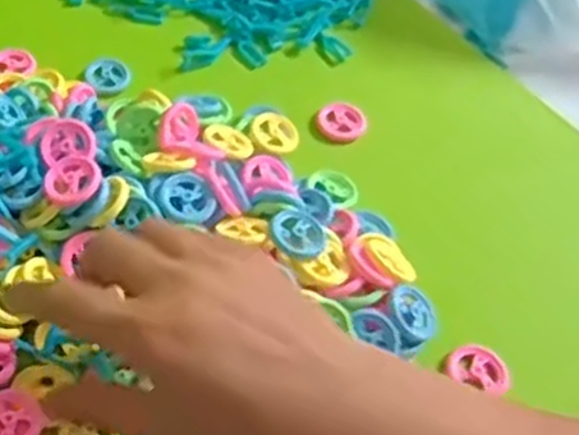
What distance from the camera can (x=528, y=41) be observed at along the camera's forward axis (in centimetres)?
61.5

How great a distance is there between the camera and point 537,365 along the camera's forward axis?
812 millimetres

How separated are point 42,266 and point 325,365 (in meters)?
0.167

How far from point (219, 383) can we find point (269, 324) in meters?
0.030

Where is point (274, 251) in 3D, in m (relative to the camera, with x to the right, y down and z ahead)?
(-0.010, 0.017, 0.463)

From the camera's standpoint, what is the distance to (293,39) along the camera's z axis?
59.9 centimetres

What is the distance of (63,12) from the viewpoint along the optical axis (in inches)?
23.18

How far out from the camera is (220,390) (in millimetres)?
343

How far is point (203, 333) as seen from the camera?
34.5 centimetres

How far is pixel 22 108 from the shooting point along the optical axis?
0.498 metres

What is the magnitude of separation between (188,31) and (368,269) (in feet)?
0.730

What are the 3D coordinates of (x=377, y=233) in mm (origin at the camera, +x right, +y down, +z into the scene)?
(44, 8, 503)

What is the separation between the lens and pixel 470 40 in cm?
63.1

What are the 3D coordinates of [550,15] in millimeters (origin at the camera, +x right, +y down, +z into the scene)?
(162, -131, 612)

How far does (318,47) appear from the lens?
1.992 feet
